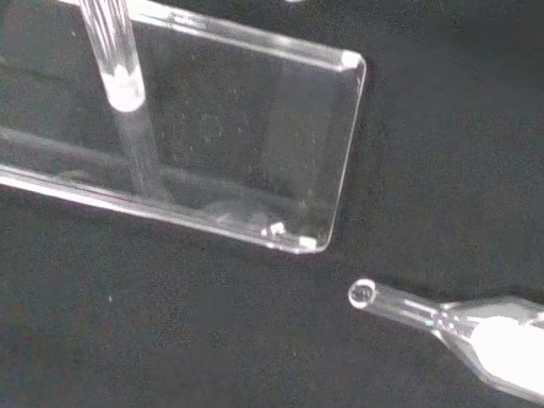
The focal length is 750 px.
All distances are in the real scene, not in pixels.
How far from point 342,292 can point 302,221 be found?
0.035 meters

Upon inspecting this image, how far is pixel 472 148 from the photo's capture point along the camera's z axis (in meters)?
0.337

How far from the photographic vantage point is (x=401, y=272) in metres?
0.316

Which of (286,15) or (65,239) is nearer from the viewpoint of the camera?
(65,239)

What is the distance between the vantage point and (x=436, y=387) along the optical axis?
0.301 meters

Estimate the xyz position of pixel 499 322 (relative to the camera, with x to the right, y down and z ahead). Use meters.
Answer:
(0.093, 0.048, 0.304)

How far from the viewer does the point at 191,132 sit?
13.00 inches

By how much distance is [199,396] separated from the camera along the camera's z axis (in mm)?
294

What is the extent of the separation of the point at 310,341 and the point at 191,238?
0.213ft

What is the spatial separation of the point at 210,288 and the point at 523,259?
0.135 metres

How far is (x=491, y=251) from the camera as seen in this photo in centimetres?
32.1

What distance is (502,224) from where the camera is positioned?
326 millimetres

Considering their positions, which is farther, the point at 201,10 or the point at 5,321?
the point at 201,10

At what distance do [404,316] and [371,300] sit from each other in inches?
0.59

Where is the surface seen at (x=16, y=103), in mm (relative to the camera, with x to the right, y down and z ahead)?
(-110, -44, 330)

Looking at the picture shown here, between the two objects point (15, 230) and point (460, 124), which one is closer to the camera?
point (15, 230)

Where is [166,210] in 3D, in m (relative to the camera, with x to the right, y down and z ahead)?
(-0.044, 0.002, 0.318)

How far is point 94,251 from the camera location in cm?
31.0

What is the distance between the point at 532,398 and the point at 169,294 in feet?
0.497

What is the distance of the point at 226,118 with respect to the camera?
33.4 cm

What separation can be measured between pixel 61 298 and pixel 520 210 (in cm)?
19.7
